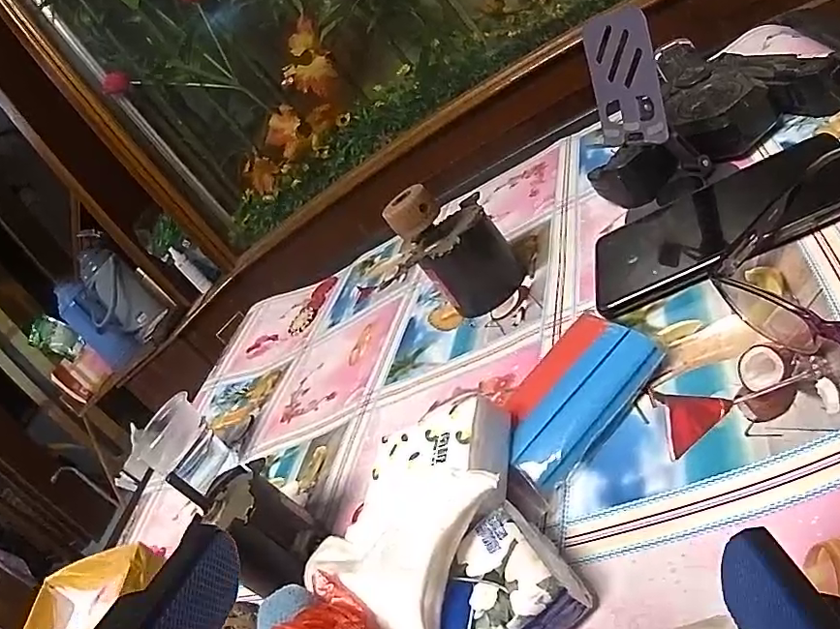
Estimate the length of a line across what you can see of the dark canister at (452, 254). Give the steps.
Actual span ≈ 5.6 cm
Endpoints: (426, 276), (492, 222)
Span in pixels = √((492 - 426)² + (276 - 222)²) = 85 px
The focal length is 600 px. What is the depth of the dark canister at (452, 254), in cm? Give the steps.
Depth = focal length × actual span / span in pixels = 600 × 5.6 / 85 = 39.5 cm
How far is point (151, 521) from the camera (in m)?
0.511
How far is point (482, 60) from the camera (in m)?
1.196
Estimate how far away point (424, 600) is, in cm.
19.7
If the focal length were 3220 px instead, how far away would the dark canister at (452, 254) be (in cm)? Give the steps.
Depth = focal length × actual span / span in pixels = 3220 × 5.6 / 85 = 212.1 cm
